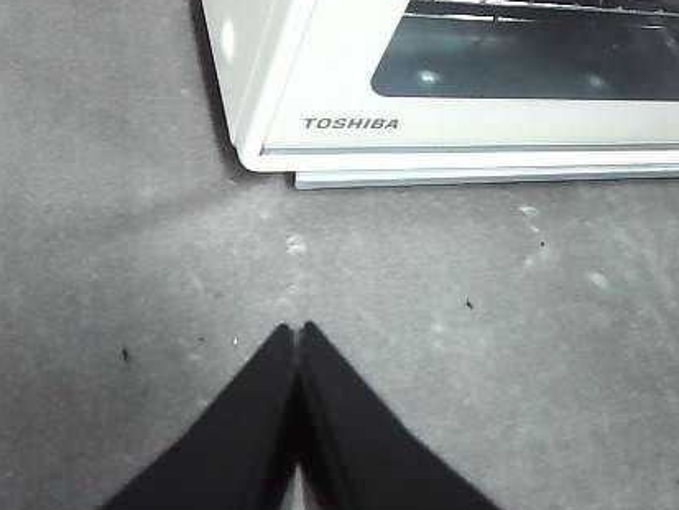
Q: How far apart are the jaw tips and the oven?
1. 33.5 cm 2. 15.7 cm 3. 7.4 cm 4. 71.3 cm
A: 2.
